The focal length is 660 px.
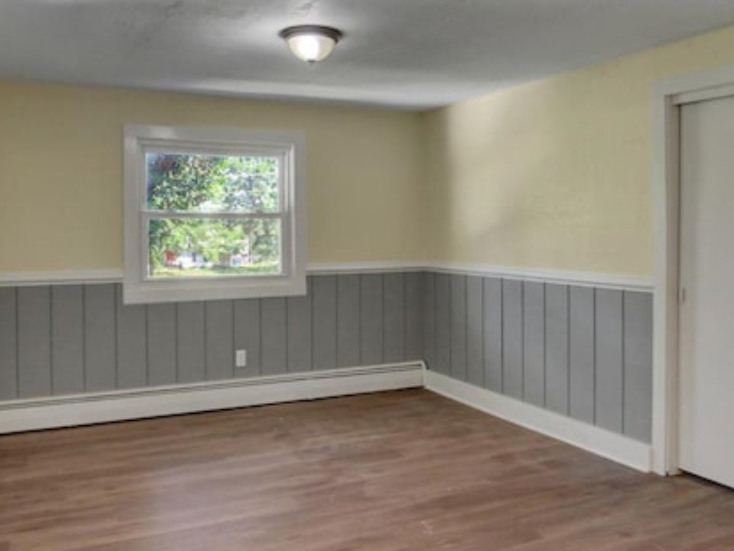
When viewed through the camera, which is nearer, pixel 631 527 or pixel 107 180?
pixel 631 527

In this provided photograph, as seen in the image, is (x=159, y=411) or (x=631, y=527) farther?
(x=159, y=411)

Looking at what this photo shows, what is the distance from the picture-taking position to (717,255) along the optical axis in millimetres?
3338

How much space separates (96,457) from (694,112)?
3689 mm

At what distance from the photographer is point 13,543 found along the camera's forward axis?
2681 mm

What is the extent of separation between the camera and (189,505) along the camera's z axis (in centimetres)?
309

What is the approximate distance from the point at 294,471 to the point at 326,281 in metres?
1.87

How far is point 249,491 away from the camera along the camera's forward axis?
10.7ft

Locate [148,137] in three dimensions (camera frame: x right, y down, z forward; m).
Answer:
(-1.50, -0.95, 4.43)

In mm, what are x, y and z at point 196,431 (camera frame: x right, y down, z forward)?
(-1095, 992, 4234)

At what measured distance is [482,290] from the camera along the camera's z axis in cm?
478

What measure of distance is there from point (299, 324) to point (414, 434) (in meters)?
1.32

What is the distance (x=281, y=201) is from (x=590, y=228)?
7.33 ft

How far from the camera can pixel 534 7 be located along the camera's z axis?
2803 mm

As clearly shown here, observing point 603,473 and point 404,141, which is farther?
point 404,141

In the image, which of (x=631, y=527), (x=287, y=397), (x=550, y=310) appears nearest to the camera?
(x=631, y=527)

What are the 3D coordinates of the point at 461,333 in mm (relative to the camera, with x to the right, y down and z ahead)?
(698, 426, 5010)

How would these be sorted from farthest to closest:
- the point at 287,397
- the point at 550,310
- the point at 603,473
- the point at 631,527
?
the point at 287,397 → the point at 550,310 → the point at 603,473 → the point at 631,527

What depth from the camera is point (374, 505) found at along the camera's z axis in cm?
311

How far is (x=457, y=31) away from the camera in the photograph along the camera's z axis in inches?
122

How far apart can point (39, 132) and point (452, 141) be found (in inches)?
115

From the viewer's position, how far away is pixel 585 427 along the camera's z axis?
396 cm

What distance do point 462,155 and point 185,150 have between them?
203 cm
